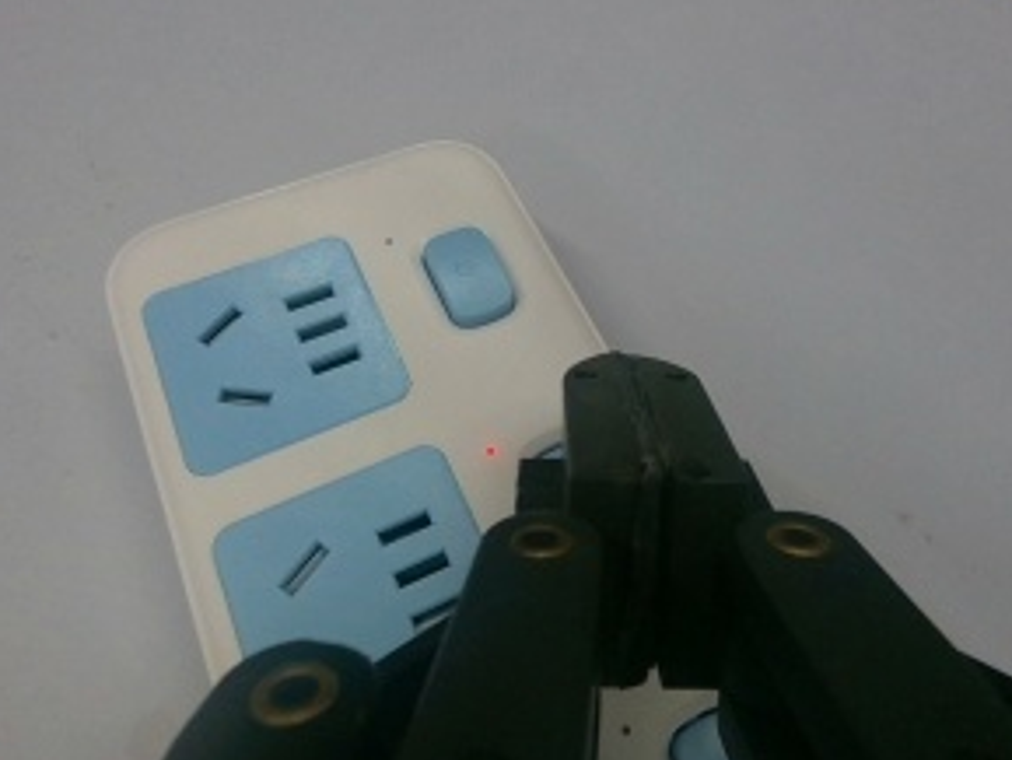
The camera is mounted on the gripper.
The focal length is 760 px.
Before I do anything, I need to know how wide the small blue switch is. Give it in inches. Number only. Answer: 0.5
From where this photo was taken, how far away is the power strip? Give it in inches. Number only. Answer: 4.8
